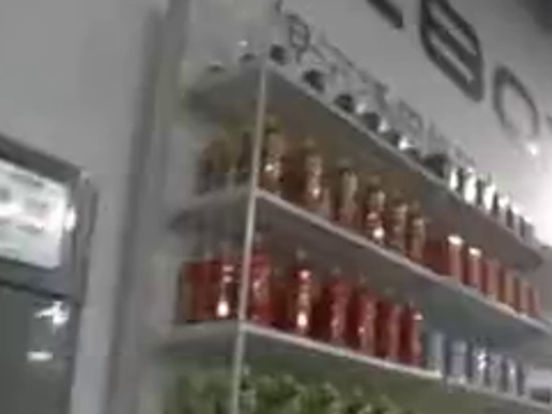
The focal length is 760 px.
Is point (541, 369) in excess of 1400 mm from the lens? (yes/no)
Yes

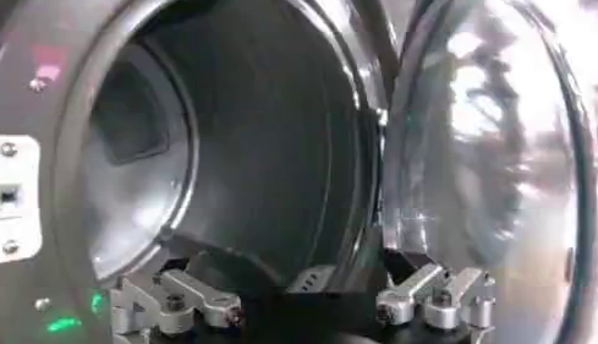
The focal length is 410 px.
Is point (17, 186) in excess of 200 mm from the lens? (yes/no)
Yes

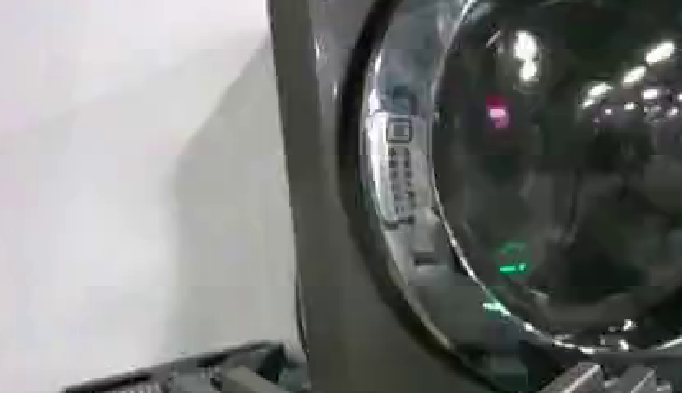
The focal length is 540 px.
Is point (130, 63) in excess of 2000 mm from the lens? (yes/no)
No

